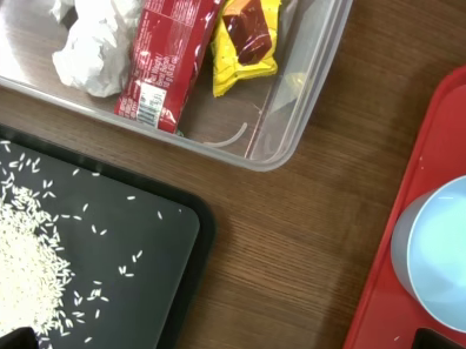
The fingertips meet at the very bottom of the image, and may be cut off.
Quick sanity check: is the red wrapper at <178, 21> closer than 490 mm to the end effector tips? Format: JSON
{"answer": true}
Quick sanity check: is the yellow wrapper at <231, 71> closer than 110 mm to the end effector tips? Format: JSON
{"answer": false}
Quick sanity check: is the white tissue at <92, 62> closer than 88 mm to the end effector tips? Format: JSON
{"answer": false}
